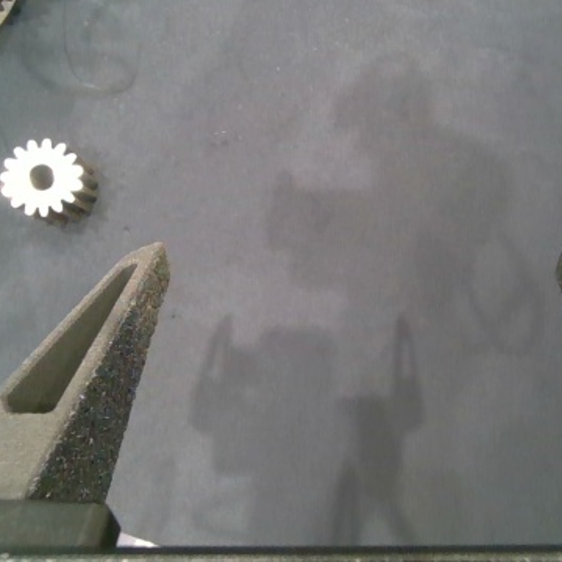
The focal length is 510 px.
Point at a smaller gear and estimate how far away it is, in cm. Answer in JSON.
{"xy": [47, 178], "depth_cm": 27.7}
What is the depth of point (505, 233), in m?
0.309
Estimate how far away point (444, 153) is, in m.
0.310
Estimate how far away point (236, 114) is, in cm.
30.4
